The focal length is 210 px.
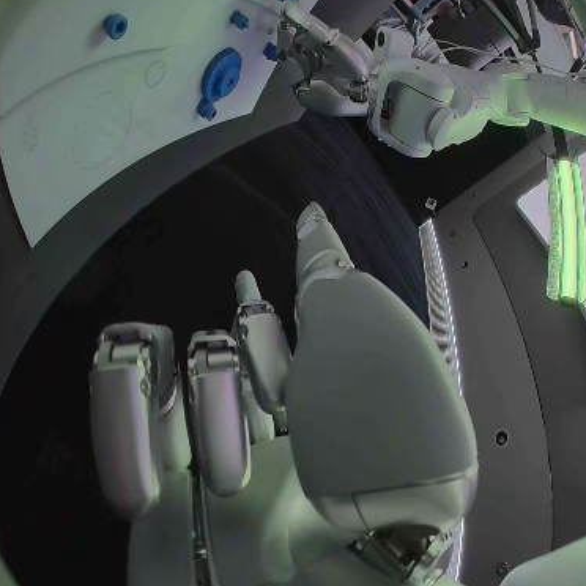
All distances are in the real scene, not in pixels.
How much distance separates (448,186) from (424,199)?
0.374 m

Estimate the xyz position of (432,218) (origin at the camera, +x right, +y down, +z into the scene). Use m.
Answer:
(1.922, -0.869, 2.499)

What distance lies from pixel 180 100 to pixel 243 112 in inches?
7.23

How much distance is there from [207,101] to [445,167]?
3.045 meters

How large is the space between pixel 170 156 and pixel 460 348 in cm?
191.0

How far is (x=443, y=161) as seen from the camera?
2.124 m

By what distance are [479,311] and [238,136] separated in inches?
76.70

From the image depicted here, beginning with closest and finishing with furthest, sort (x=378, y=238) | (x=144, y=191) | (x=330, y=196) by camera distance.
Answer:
(x=144, y=191) → (x=330, y=196) → (x=378, y=238)

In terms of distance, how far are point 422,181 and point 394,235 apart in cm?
129.7

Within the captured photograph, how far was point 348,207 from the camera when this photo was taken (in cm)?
124.5

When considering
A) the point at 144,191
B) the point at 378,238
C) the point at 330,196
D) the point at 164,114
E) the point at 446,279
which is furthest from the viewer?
the point at 446,279

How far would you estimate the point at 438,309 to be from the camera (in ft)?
5.441

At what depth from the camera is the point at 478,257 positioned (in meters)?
1.597

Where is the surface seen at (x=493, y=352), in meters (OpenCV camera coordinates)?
(1.476, 0.326, 1.098)

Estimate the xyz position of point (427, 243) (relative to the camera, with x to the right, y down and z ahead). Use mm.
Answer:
(1660, -519, 2283)

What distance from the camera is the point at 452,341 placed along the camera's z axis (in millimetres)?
1419

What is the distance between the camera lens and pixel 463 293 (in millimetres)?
1557

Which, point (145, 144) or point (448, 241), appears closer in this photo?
point (145, 144)

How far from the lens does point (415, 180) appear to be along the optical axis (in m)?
2.360

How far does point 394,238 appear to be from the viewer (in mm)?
1675

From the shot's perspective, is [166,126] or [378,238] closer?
[166,126]

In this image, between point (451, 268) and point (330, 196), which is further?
point (451, 268)

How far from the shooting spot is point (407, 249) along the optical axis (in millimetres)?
1837
